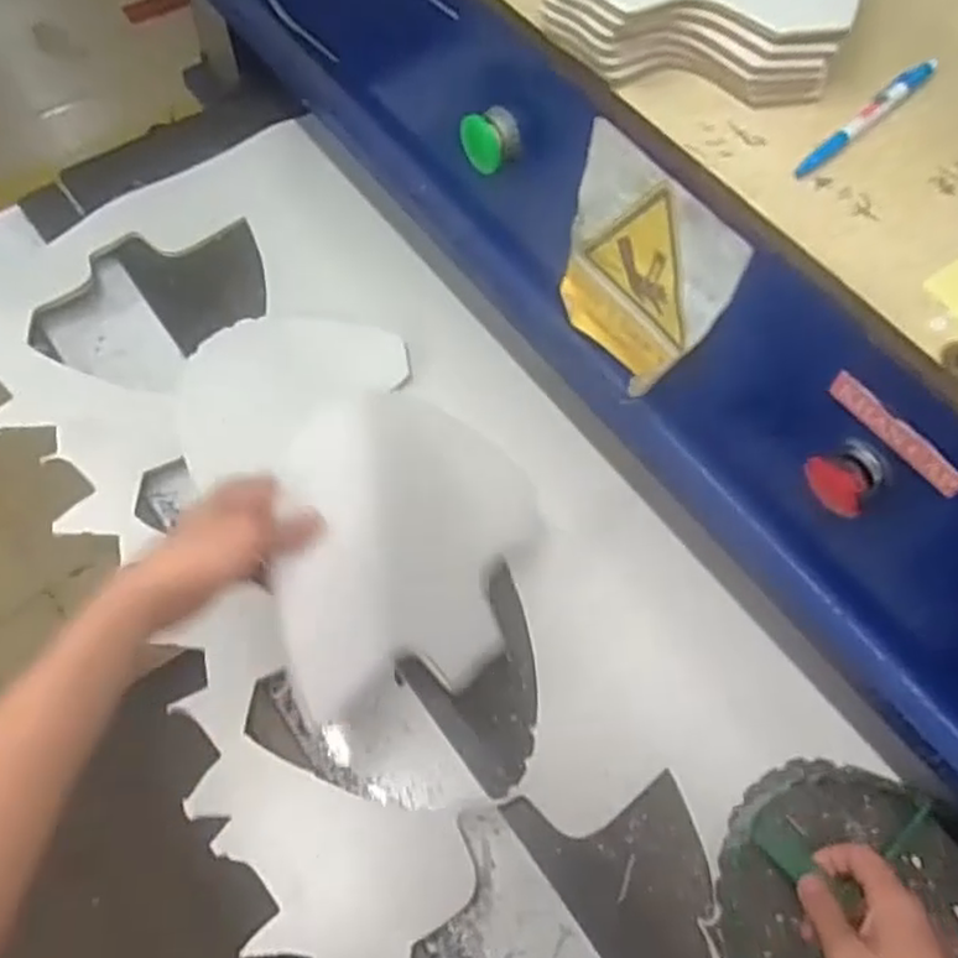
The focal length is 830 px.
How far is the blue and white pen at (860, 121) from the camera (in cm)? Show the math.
Opposite edges: (794, 175), (935, 61)
True size across the view ≈ 10.6 cm
Size in the image = √((935 − 794)² + (175 − 61)²) = 181 px
Distance = focal length × true size ÷ size in the image = 830 × 10.6 ÷ 181 = 48.6 cm
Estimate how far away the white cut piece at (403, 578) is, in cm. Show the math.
Opposite edges: (339, 399), (337, 721)
True size across the view ≈ 22.7 cm
Size in the image = √((339 − 337)² + (721 − 399)²) = 322 px
Distance = focal length × true size ÷ size in the image = 830 × 22.7 ÷ 322 = 58.5 cm
